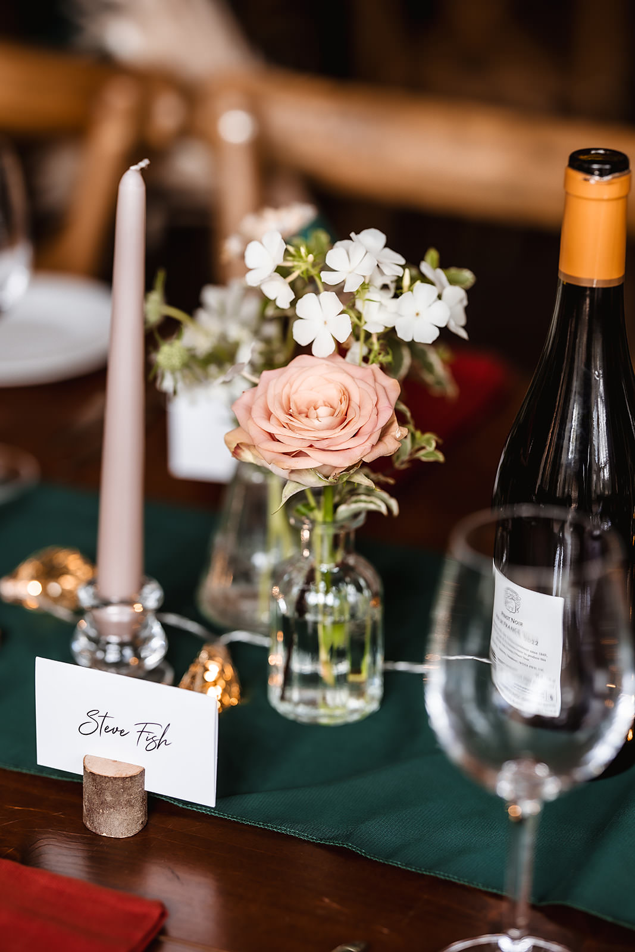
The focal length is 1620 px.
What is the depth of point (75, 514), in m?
1.059
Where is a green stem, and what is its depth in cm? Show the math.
Location: (325, 585)
Edges: (325, 485), (328, 683)
Apparent span = √((328 - 325)² + (683 - 485)²) = 198 px
True span ≈ 10.2 cm
Distance from the camera = focal length × true span / apparent span = 1620 × 10.2 / 198 = 83.5 cm
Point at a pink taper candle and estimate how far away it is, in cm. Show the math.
Location: (124, 404)
Edges: (116, 598), (131, 168)
Apparent span = √((131 - 116)² + (598 - 168)²) = 430 px
True span ≈ 21.3 cm
Distance from the camera = focal length × true span / apparent span = 1620 × 21.3 / 430 = 80.2 cm
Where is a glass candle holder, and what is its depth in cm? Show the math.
Location: (122, 634)
Edges: (77, 598), (172, 671)
Apparent span = √((172 - 77)² + (671 - 598)²) = 120 px
True span ≈ 6.3 cm
Distance from the camera = focal length × true span / apparent span = 1620 × 6.3 / 120 = 85.0 cm
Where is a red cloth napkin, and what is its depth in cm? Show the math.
Location: (469, 400)
Edges: (416, 423), (506, 366)
Apparent span = √((506 - 416)² + (423 - 366)²) = 107 px
True span ≈ 7.9 cm
Distance from the camera = focal length × true span / apparent span = 1620 × 7.9 / 107 = 119.6 cm
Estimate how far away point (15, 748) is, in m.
0.813
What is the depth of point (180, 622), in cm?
92.6
